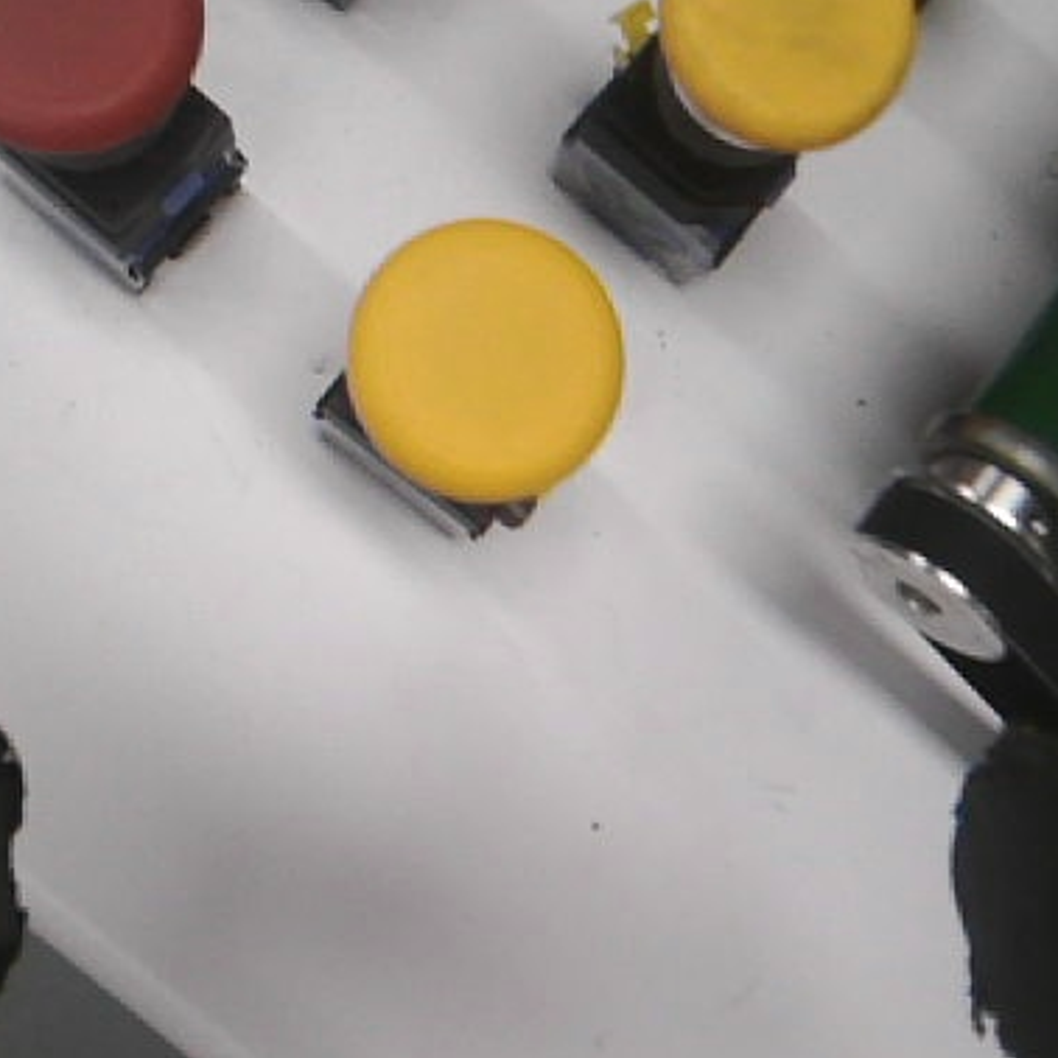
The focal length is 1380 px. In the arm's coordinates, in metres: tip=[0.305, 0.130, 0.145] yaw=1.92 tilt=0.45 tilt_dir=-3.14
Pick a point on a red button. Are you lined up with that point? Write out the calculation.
Red button: pixel (48, 15)
Where the gripper would land: (356, 742)
Offset right in the picture ~ -0.049 m
Offset up in the picture ~ 0.101 m
Picture right, in the arm's axes = (cos(yaw), sin(yaw)) = (cos(1.92), sin(1.92)) = (-0.342, 0.940)
Picture up, in the arm's axes = (-sin(yaw), cos(yaw)) = (-0.940, -0.342)
Move = offset right * picture right + offset up * picture up = -0.049 * (-0.342, 0.940) + 0.101 * (-0.940, -0.342) = (-0.078, -0.081) m
New position = tip + move = (0.305, 0.130) + (-0.078, -0.081) = (0.227, 0.049) m
Distance to move = sqrt((-0.078)**2 + (-0.081)**2) = 0.112 m
Lined up (within 0.02 m)? 0.112 >= 0.02, so no
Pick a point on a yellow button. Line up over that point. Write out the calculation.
Yellow button: pixel (485, 368)
Where the gripper would land: (356, 742)
Offset right in the picture ~ 0.010 m
Offset up in the picture ~ 0.058 m
Picture right, in the arm's axes = (cos(yaw), sin(yaw)) = (cos(1.92), sin(1.92)) = (-0.342, 0.940)
Picture up, in the arm's axes = (-sin(yaw), cos(yaw)) = (-0.940, -0.342)
Move = offset right * picture right + offset up * picture up = 0.010 * (-0.342, 0.940) + 0.058 * (-0.940, -0.342) = (-0.058, -0.010) m
New position = tip + move = (0.305, 0.130) + (-0.058, -0.010) = (0.247, 0.120) m
Distance to move = sqrt((-0.058)**2 + (-0.010)**2) = 0.059 m
Lined up before the move (within 0.02 m)? 0.059 >= 0.02, so no
